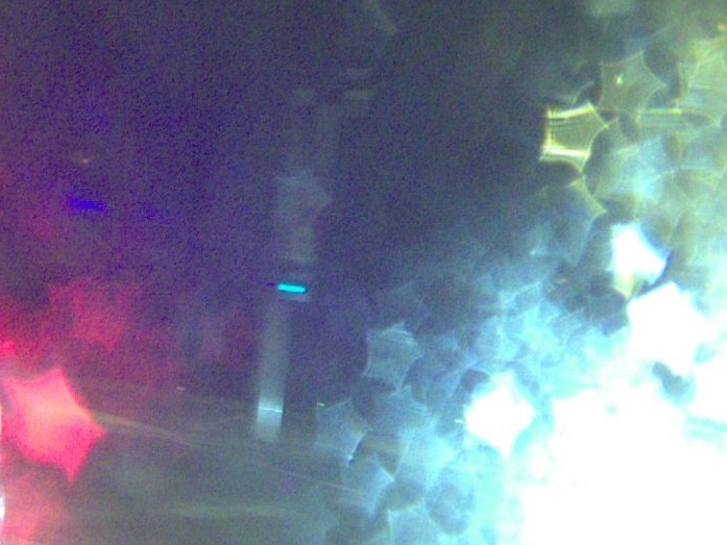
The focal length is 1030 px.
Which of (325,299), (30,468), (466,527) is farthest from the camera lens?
(325,299)

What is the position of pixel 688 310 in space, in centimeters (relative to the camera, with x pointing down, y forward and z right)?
(266, 7406, 2364)

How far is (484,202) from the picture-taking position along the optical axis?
79.4 meters

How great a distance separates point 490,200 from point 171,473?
69.7 metres

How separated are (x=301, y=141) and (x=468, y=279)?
59.9 metres

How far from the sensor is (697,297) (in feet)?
243

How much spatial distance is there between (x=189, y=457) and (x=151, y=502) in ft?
11.8

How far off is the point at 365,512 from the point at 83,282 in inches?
2567

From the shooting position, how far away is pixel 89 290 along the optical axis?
237ft

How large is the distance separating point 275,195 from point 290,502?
862 cm

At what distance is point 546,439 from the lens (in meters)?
66.6

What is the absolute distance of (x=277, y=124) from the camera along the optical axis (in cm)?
1821

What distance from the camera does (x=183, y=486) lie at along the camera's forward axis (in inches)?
394

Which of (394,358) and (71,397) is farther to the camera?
(394,358)

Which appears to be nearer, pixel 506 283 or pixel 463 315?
pixel 506 283

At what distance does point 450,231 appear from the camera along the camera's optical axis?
77.0 metres

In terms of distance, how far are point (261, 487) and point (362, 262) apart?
2140 inches

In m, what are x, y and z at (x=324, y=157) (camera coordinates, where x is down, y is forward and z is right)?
(-1.77, 16.84, -0.60)

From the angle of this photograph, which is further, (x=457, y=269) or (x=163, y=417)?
(x=457, y=269)

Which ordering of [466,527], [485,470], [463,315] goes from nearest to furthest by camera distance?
[466,527]
[485,470]
[463,315]

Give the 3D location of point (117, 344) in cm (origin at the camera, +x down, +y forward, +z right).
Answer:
(421, 6165, -1463)

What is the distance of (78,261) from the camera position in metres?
71.8

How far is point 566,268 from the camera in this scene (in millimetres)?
65613
